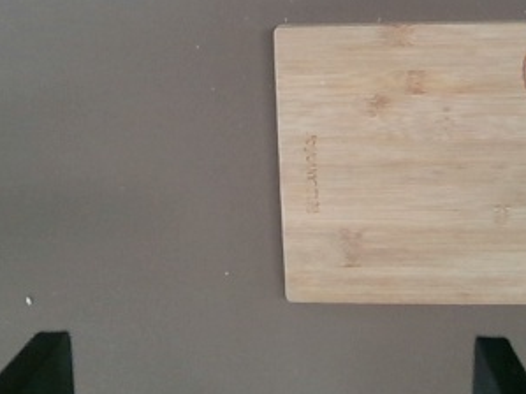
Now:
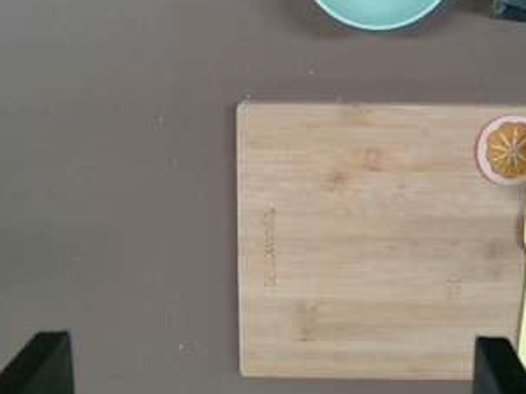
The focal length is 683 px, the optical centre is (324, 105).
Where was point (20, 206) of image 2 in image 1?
[62, 138]
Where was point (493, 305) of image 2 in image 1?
out of view
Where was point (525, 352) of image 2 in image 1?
out of view
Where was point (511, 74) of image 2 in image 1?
out of view
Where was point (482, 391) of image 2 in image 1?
on the gripper
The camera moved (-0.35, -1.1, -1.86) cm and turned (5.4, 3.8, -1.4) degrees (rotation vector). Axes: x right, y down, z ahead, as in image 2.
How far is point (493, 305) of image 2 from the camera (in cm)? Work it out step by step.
Same point in image 1: out of view, so can't triangulate
Depth by eye ≈ 57.5 cm
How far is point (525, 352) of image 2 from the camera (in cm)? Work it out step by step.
Same point in image 1: out of view, so can't triangulate
Depth by eye ≈ 57.7 cm
